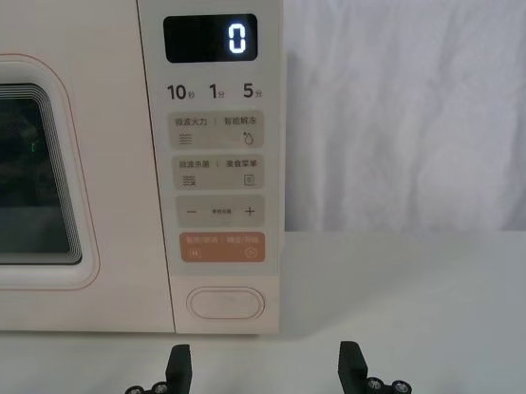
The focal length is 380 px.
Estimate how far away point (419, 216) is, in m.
0.575
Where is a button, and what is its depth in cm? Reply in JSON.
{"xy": [225, 305], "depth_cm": 27.7}
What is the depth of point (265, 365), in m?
0.275
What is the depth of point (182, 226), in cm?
25.3
